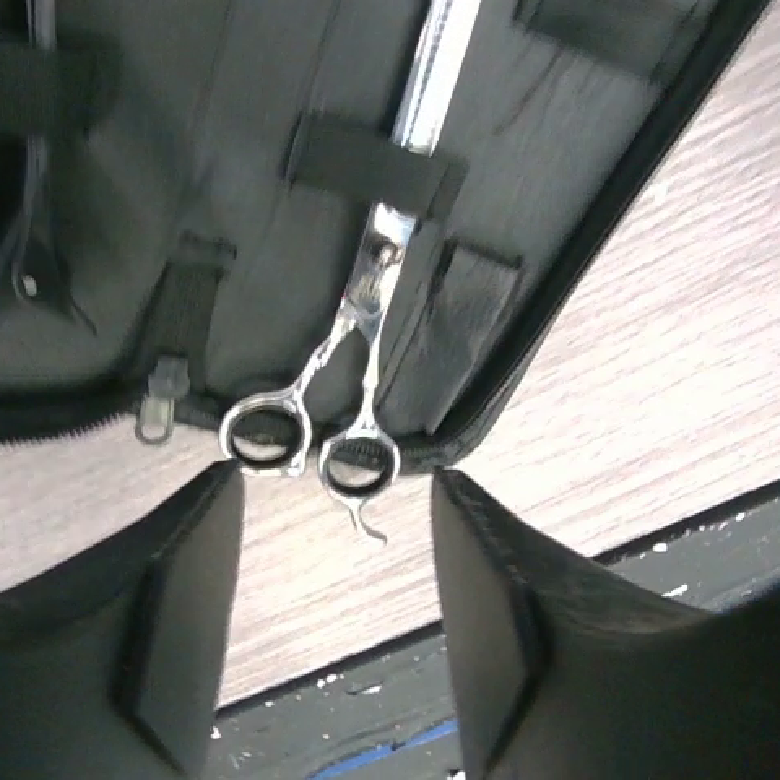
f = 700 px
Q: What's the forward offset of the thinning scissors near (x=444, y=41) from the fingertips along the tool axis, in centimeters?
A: 7.7 cm
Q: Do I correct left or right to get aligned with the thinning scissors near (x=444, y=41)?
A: Right
